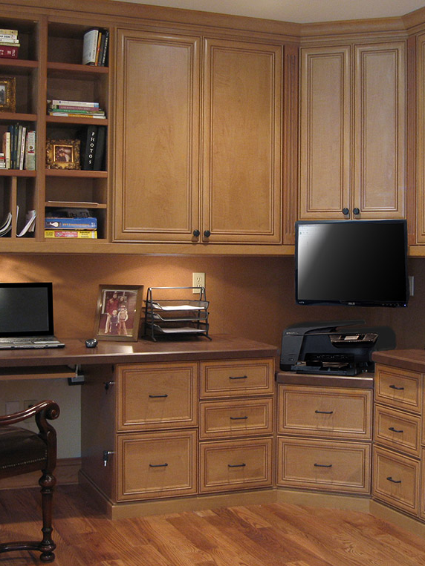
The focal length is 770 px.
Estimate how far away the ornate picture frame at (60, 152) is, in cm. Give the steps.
Opposite edges: (45, 155), (80, 154)
Physical size ≈ 16.3 cm
Apparent size = sqrt((80 - 45)^2 + (155 - 154)^2) = 35 px
Depth = focal length * physical size / apparent size = 770 * 16.3 / 35 = 358.6 cm
